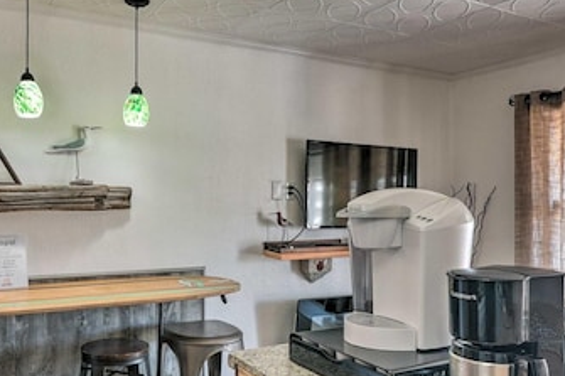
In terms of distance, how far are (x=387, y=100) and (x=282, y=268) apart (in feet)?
5.13

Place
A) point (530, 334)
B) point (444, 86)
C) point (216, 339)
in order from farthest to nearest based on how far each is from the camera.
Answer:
1. point (444, 86)
2. point (216, 339)
3. point (530, 334)

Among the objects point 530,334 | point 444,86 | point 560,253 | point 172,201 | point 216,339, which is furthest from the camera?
point 444,86

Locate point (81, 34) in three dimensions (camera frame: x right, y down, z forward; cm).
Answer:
(-110, -84, 260)

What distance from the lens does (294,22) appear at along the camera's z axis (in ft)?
9.57

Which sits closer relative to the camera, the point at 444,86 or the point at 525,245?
the point at 525,245

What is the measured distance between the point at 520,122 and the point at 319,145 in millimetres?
1382

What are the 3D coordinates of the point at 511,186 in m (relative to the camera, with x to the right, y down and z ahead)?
(1.61, -0.01, 3.89)

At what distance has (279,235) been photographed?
3.32m

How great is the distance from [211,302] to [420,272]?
1875 millimetres

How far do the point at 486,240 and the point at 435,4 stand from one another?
78.2 inches

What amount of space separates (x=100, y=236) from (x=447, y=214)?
6.17 ft

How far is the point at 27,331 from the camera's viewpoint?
232 cm

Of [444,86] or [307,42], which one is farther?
[444,86]

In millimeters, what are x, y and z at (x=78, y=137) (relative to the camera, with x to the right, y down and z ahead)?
(-1116, -276, 2569)

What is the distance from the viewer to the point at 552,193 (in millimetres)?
3554

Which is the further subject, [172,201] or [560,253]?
[560,253]

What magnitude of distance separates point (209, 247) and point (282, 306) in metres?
0.68

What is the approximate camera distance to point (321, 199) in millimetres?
3453

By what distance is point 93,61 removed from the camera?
8.65 feet

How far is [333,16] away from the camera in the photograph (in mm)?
2853

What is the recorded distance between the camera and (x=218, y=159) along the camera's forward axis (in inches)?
121

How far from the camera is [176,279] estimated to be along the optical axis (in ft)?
9.02
